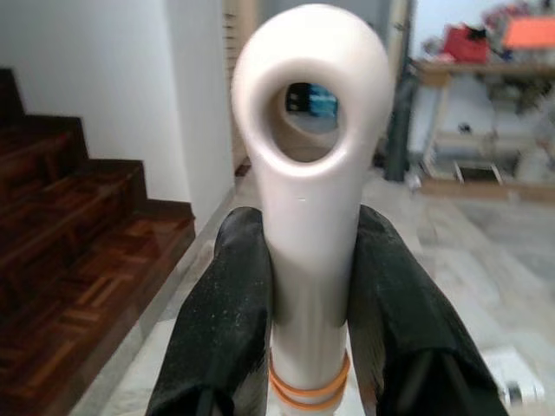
Comparing how far the surface at (56, 360) and the surface at (276, 349) are from the camera, the nearer is the surface at (276, 349).
The camera sees the surface at (280, 361) at a depth of 9.1 centimetres.
The surface at (327, 197) and the surface at (276, 349) sit about 4.5 centimetres from each other.
The camera sees the surface at (103, 311) at a depth of 93.7 centimetres.
The z-distance from the camera to the surface at (132, 318) is 100.0 centimetres.
The image puts the surface at (327, 197) at a depth of 6.5 centimetres.
From the lens, the surface at (46, 380) is about 79.4 centimetres away.
